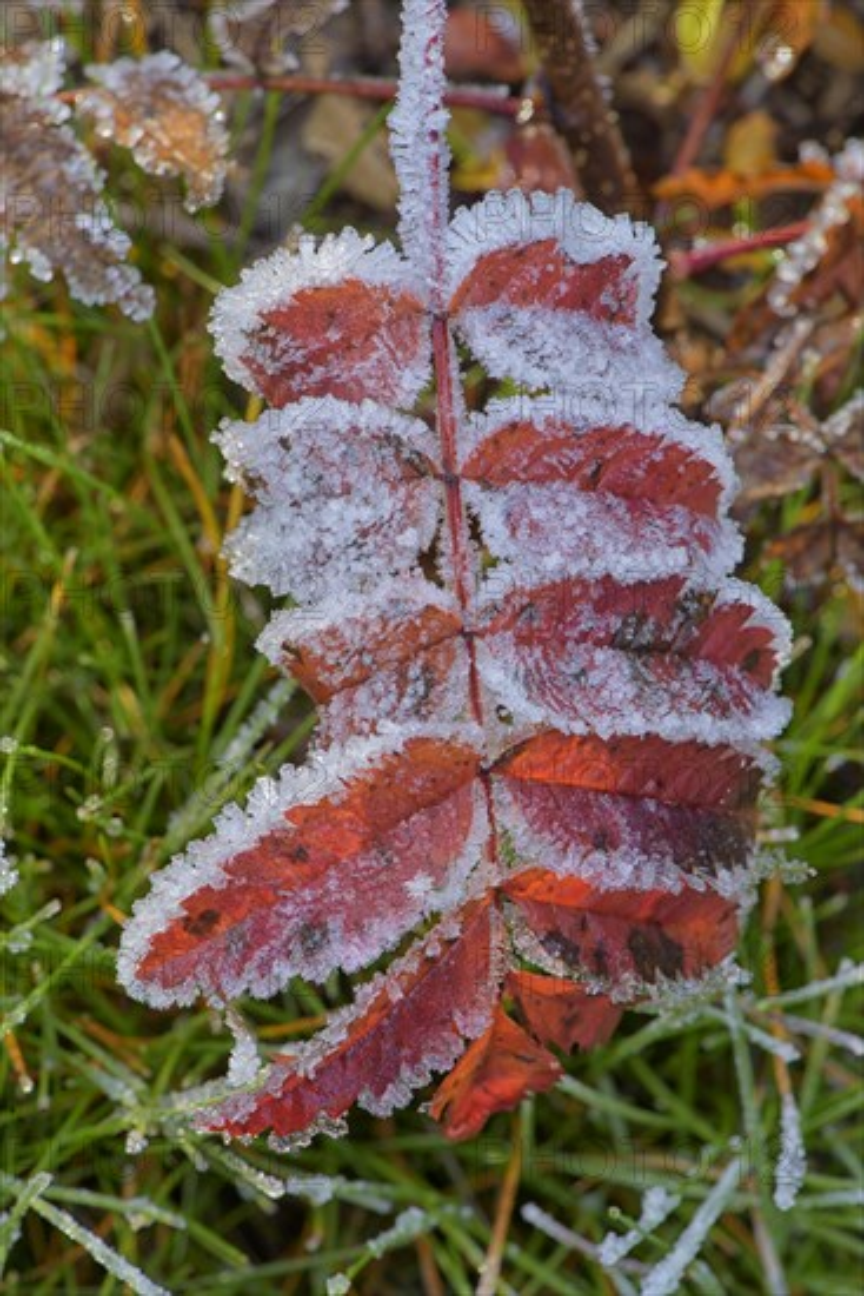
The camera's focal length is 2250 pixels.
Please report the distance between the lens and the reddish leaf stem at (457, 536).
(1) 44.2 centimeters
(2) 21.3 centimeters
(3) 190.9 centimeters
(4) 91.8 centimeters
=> 2
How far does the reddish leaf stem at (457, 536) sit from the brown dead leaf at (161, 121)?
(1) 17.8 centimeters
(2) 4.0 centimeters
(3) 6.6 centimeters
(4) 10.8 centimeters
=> 3
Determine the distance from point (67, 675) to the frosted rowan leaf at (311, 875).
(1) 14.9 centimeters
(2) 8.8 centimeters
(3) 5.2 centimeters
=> 2
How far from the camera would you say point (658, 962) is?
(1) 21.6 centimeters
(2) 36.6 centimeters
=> 1
